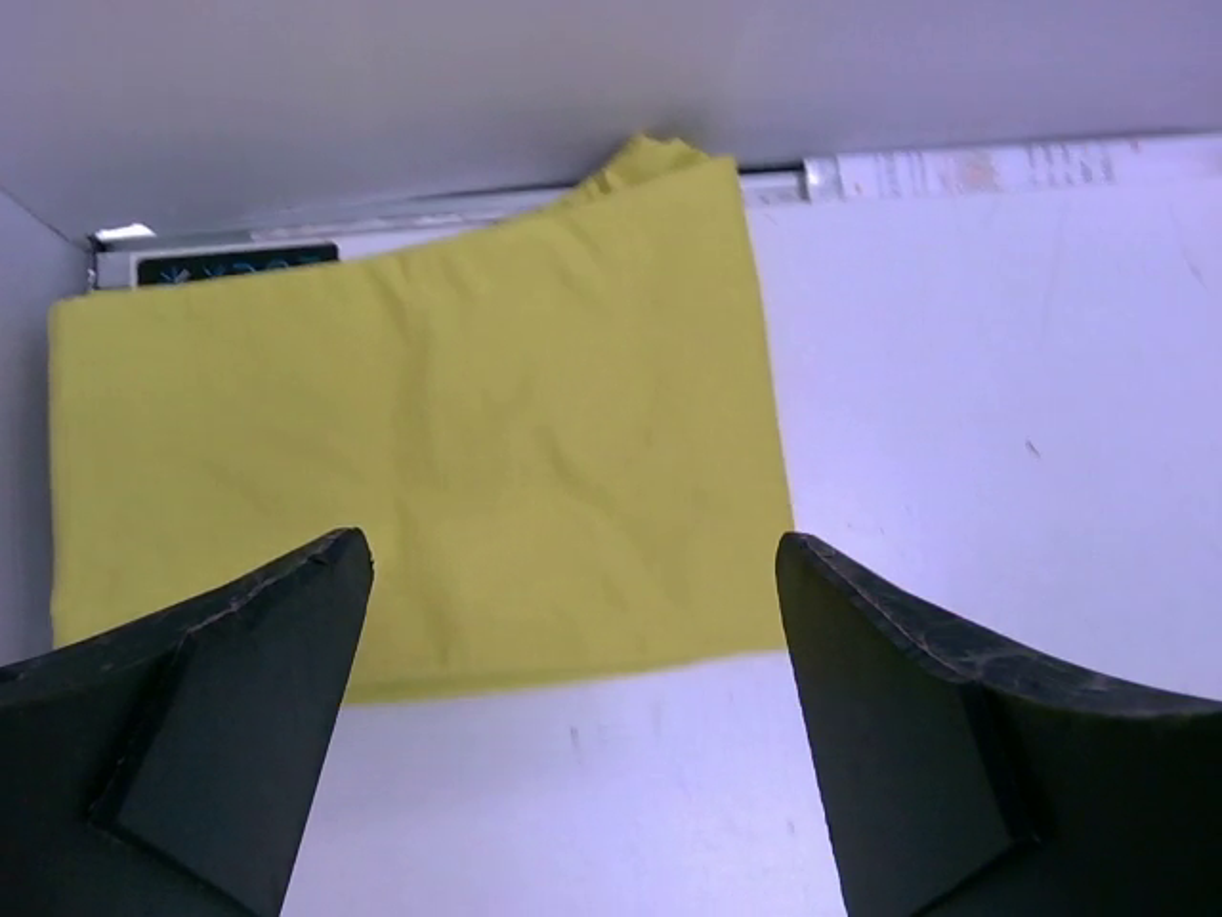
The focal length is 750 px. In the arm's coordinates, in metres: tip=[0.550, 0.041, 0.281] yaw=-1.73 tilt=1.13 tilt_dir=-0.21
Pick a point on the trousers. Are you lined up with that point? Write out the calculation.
Trousers: pixel (421, 459)
Where the gripper would land if it went straight down: (538, 613)
Error right in the image ≈ -0.065 m
Error up in the image ≈ 0.081 m
Image right, in the arm's axes = (cos(yaw), sin(yaw)) = (cos(-1.73), sin(-1.73)) = (-0.159, -0.987)
Image up, in the arm's axes = (-sin(yaw), cos(yaw)) = (0.987, -0.159)
Move = error right · image right + error up · image up = -0.065 · (-0.159, -0.987) + 0.081 · (0.987, -0.159) = (0.090, 0.051) m
Target = tip + move = (0.550, 0.041) + (0.090, 0.051) = (0.640, 0.092) m
Distance to move = √(0.090² + 0.051²) = 0.103 m
Lined up (within 0.02 m)? 0.103 ≥ 0.02, so no
